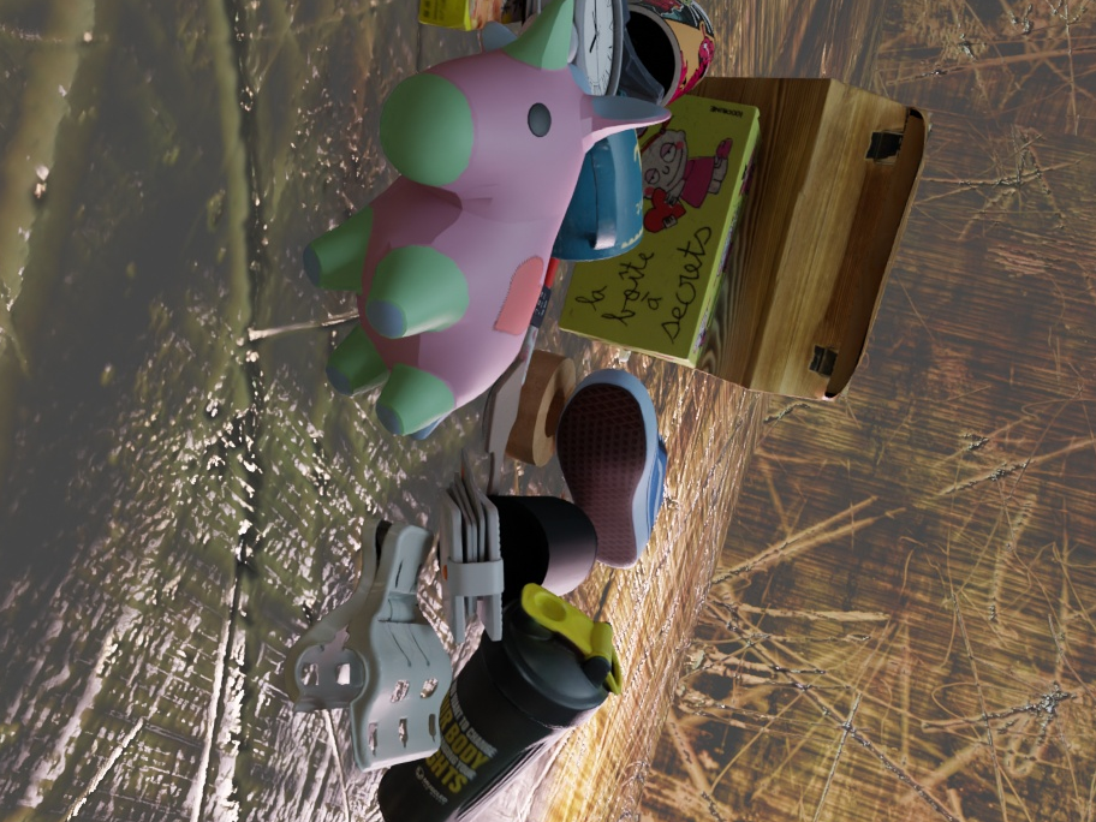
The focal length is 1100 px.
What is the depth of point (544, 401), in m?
0.90
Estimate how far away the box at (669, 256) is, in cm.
95.4
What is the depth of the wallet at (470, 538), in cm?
73.5
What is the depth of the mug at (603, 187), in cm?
74.8
